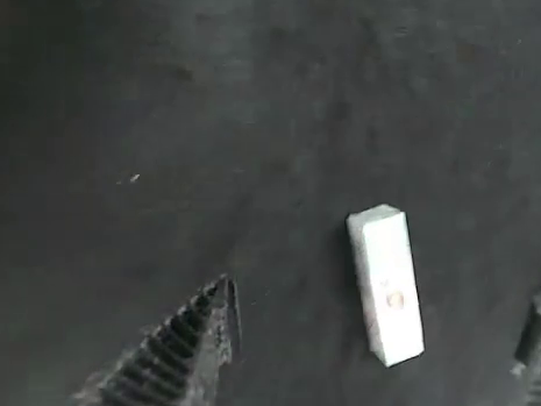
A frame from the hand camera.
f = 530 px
range to the surface at x=427, y=57	20.2 centimeters.
the surface at x=500, y=164 depth value	22.4 centimeters.
nearest pick (the surface at x=497, y=319, the surface at x=111, y=313)	The surface at x=111, y=313.
est. distance the surface at x=500, y=164 to the surface at x=397, y=35	7.4 centimeters.
the surface at x=128, y=123 or the surface at x=397, y=35 in front	The surface at x=128, y=123.
depth to the surface at x=193, y=165	17.8 centimeters.
line length the surface at x=128, y=123 to the surface at x=497, y=319	18.2 centimeters.
